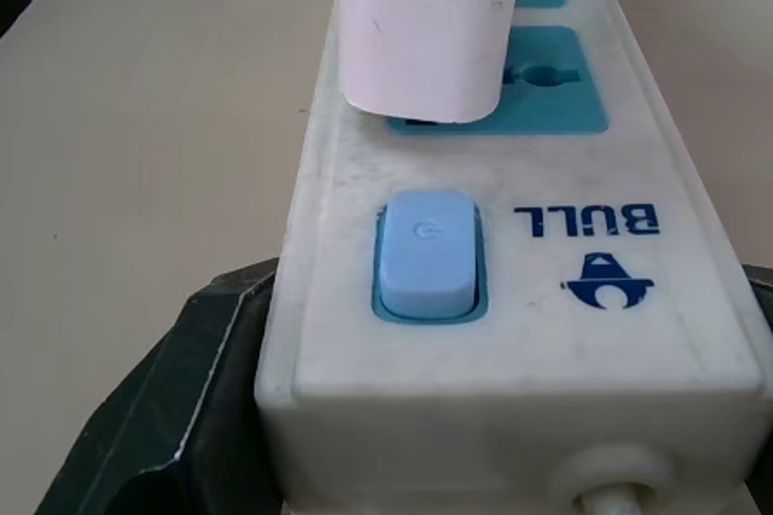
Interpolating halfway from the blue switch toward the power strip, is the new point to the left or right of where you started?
Right.
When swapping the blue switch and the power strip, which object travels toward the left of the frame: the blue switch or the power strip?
The power strip.
